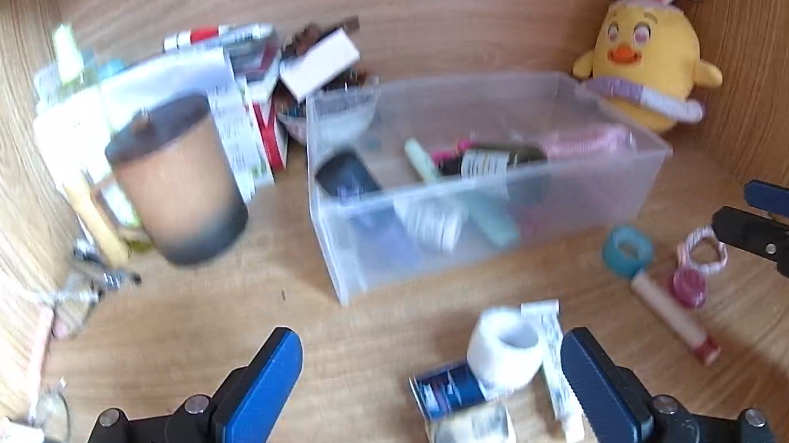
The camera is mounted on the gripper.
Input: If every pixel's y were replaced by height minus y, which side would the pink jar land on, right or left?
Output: Right.
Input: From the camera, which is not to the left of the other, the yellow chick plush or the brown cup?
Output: The yellow chick plush.
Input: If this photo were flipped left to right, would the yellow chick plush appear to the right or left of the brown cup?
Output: Left.
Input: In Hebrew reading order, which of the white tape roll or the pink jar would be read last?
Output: The white tape roll.
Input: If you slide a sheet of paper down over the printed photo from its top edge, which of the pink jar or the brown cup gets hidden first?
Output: The brown cup.
